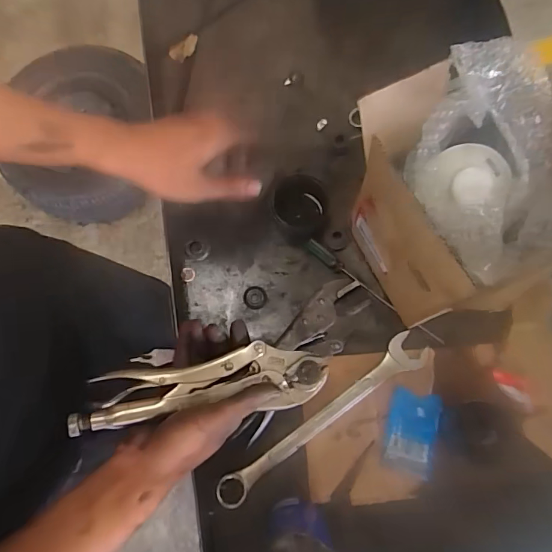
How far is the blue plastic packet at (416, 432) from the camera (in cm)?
47.1
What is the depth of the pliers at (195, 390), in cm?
38.2
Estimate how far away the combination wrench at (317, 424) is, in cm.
46.9
